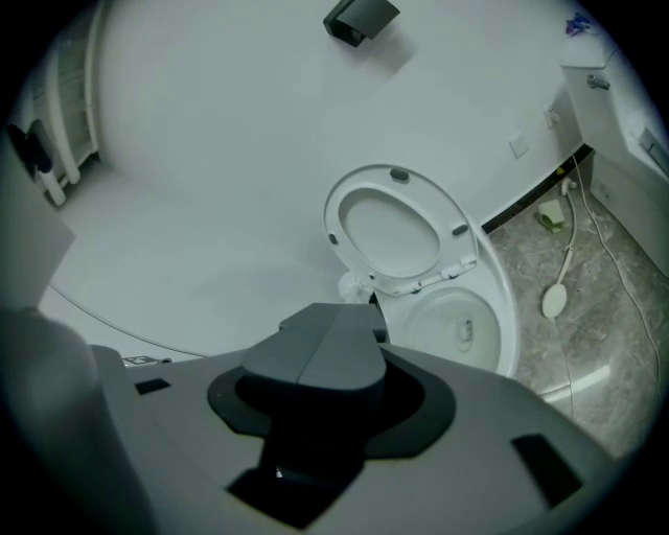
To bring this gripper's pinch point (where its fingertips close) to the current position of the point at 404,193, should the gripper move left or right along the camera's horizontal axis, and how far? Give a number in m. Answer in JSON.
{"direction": "right", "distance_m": 0.169}

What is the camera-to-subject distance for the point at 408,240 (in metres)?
0.445

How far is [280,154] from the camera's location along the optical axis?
575 mm

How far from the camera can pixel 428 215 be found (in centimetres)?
34.3

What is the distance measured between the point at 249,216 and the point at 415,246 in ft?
2.658

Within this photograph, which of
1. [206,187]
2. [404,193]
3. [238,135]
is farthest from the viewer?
[206,187]

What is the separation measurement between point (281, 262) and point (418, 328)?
2.574ft

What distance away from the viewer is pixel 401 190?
0.332 m

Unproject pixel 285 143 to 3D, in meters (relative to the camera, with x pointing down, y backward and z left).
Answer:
(-0.506, -0.542, 0.203)

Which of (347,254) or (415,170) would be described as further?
(347,254)

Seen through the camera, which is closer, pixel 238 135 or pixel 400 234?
pixel 400 234

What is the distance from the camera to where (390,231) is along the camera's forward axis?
0.448 metres

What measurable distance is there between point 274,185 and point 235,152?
25.2cm

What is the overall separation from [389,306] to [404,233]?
29.2 centimetres

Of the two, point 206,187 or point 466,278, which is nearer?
point 466,278

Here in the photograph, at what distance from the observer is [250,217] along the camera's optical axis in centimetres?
78.2

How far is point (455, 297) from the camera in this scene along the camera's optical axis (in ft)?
1.509

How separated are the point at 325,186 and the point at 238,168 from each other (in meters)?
0.455

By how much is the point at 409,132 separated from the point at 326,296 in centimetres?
97.1

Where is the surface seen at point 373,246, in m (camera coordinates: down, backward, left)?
(-0.063, -0.493, -0.123)

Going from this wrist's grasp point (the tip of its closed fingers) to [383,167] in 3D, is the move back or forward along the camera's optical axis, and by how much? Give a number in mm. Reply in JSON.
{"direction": "forward", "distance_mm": 210}

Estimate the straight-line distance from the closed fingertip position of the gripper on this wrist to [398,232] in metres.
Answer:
0.415

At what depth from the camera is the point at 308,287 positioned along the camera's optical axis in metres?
0.984

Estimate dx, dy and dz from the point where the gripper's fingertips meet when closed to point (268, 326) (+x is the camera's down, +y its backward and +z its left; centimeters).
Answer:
(28.4, -69.9, 36.4)

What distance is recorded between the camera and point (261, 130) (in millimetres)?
499

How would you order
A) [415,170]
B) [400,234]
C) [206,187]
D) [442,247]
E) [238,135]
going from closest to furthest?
1. [415,170]
2. [442,247]
3. [400,234]
4. [238,135]
5. [206,187]

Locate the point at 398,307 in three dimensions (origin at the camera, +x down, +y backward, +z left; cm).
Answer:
(15.9, -56.4, -24.1)
